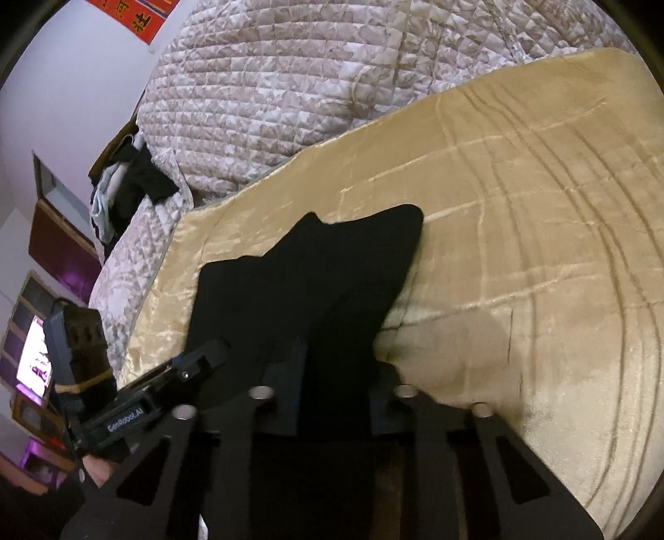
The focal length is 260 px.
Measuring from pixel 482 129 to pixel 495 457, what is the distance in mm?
225

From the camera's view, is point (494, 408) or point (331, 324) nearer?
point (494, 408)

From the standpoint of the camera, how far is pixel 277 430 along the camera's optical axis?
0.064 meters

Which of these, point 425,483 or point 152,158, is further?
point 152,158

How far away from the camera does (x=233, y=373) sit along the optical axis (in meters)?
0.158

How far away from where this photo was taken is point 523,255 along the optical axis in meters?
0.095

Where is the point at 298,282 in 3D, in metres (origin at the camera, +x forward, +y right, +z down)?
(0.177, -0.022, 0.002)

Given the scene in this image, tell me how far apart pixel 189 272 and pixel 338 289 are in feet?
1.200

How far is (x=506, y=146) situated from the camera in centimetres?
13.6

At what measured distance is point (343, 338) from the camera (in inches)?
5.21

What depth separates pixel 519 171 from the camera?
12.0 centimetres

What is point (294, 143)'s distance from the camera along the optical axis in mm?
419

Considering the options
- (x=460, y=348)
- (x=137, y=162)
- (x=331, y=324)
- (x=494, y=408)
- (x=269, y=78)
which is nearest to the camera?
(x=494, y=408)

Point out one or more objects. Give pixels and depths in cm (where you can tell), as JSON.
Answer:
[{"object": "pants", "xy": [316, 274], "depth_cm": 17.1}, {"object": "lit screen", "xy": [35, 357]}]

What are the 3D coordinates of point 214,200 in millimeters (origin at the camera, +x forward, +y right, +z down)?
(565, -285, -193)

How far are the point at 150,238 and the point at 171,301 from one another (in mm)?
220

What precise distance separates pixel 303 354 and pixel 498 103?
0.278 m

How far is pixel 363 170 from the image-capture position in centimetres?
23.8
